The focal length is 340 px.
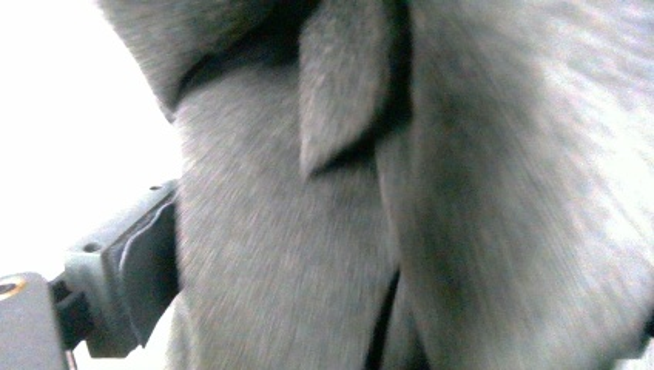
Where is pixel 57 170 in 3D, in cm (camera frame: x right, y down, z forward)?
(-18.4, -1.0, 22.6)

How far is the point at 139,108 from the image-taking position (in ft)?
0.768

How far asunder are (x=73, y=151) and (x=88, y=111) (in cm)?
3.0

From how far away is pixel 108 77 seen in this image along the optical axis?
240 mm

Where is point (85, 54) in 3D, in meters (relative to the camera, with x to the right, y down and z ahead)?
(-0.179, -0.097, 0.245)

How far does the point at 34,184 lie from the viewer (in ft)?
0.733

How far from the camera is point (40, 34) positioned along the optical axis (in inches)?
9.83

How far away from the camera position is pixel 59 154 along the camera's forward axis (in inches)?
9.01

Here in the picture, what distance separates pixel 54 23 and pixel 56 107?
0.070 meters

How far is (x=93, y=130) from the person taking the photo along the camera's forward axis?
0.763 feet

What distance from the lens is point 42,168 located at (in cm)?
22.6

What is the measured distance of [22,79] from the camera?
240 mm

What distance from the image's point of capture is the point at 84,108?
23.6 cm

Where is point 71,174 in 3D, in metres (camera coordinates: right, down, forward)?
(-0.174, -0.007, 0.226)
